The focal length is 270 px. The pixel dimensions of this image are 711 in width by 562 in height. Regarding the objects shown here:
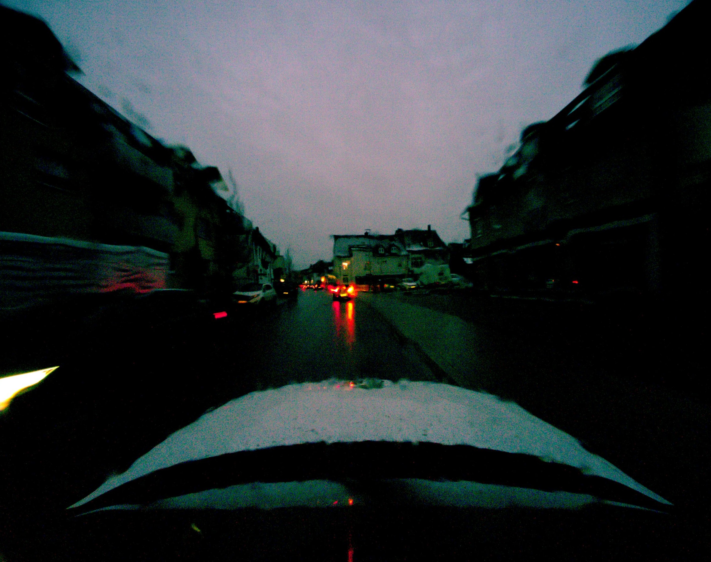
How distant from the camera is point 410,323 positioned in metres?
9.31

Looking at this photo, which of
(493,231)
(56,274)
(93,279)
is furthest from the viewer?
(493,231)

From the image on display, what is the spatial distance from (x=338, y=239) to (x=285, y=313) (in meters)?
30.6

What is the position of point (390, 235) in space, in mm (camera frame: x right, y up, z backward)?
(6893, 10164, -61737)

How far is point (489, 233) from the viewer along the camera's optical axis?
19.7m

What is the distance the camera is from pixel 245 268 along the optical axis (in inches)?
1174

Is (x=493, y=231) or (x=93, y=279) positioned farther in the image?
(x=493, y=231)

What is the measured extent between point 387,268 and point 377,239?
25.1 ft

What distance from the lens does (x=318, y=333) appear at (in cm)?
804

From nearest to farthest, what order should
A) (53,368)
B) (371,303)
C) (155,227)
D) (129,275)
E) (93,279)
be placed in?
1. (53,368)
2. (93,279)
3. (129,275)
4. (155,227)
5. (371,303)

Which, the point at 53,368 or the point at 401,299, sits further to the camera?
the point at 401,299

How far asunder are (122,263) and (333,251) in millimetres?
57043

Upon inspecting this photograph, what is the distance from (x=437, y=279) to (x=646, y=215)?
23.9 meters

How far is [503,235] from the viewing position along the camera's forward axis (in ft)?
58.6

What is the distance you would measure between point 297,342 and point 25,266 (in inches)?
202

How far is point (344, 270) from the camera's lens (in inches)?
2196

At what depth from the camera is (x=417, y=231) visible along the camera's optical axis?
6555 centimetres

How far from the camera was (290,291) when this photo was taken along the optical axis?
32.2m

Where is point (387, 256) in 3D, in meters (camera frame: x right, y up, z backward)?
(5.78, 4.79, -57.01)

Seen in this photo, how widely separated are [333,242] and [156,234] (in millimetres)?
45695

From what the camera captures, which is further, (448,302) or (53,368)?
(448,302)

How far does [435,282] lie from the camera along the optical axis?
32.8 metres

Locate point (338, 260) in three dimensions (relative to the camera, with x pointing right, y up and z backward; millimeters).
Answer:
(-4494, 3835, -55634)
